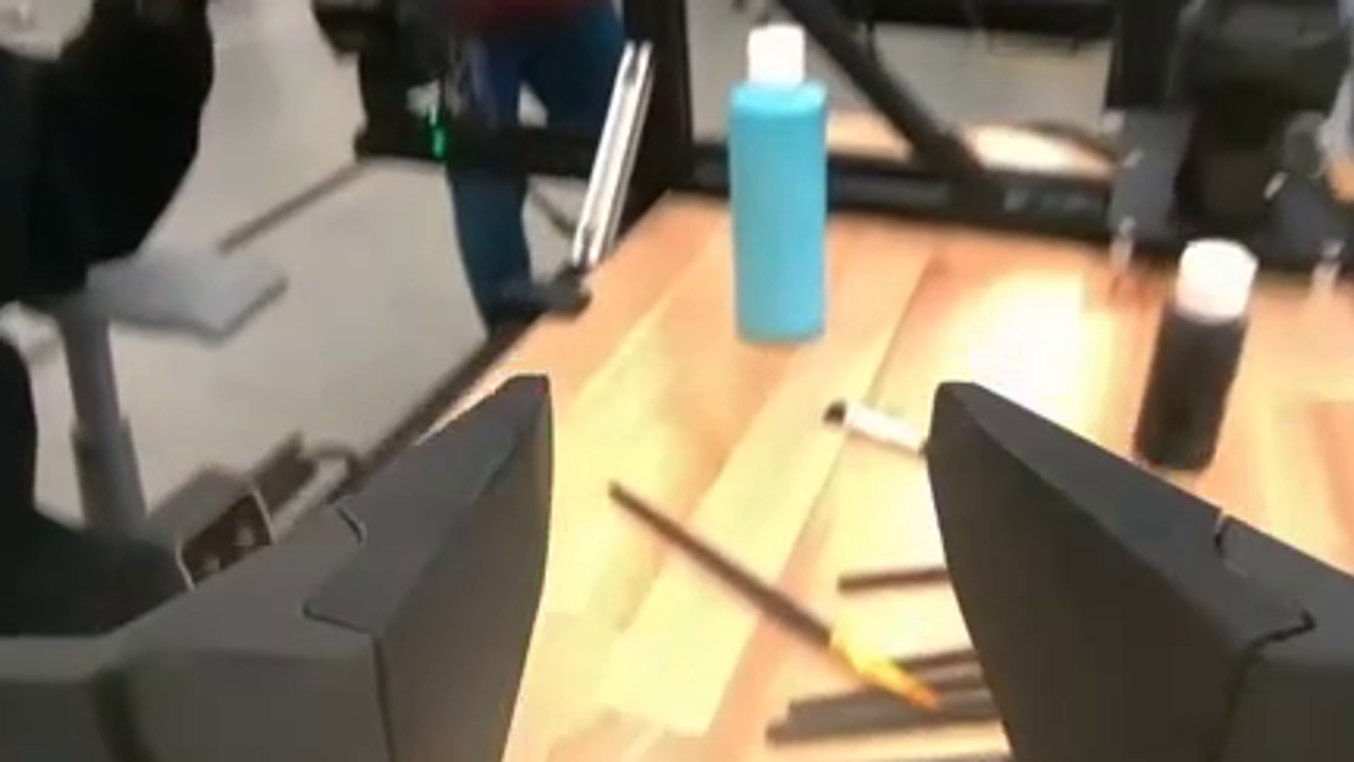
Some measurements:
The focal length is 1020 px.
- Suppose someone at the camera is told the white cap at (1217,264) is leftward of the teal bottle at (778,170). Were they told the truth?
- no
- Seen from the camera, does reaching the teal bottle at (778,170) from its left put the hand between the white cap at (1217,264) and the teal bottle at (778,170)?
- no
